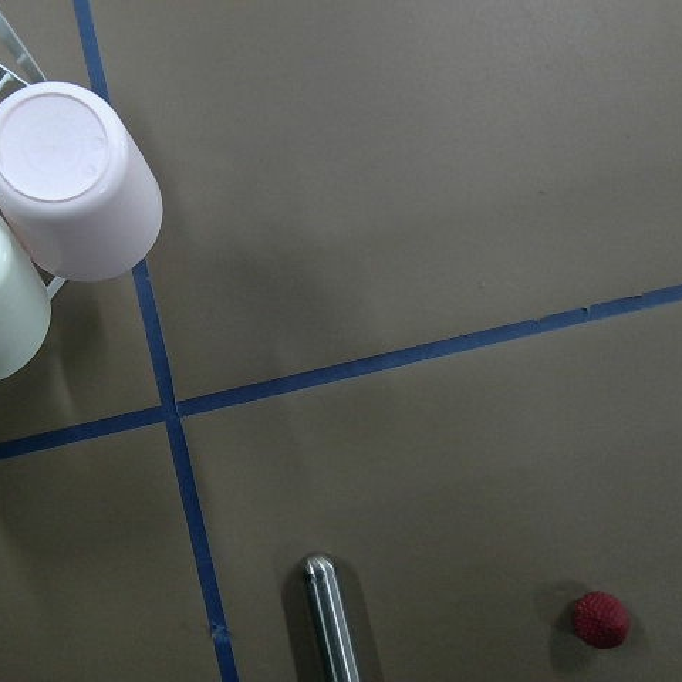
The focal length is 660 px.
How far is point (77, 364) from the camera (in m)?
0.40
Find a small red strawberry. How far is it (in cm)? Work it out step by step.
Location: (600, 614)
Endpoints: (601, 593), (601, 648)
Apparent size = 648 - 593 = 55 px
Actual size ≈ 3.0 cm
Depth = focal length × actual size / apparent size = 660 × 3.0 / 55 = 36.0 cm
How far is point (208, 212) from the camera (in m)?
0.41
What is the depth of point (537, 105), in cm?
42.0
